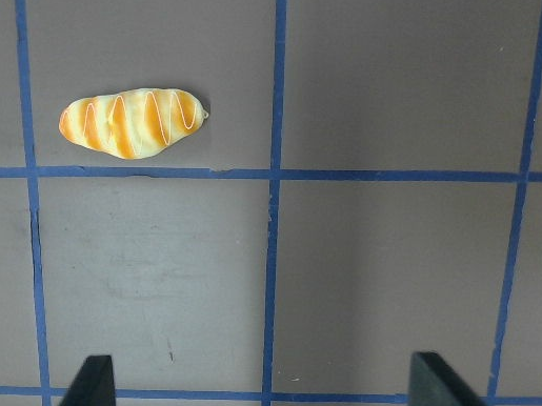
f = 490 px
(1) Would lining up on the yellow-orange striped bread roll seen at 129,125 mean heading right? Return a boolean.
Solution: False
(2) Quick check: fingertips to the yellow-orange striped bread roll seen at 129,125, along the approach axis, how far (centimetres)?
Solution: 30.1cm.
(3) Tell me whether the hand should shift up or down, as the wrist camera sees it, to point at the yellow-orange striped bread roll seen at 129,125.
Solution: Up.
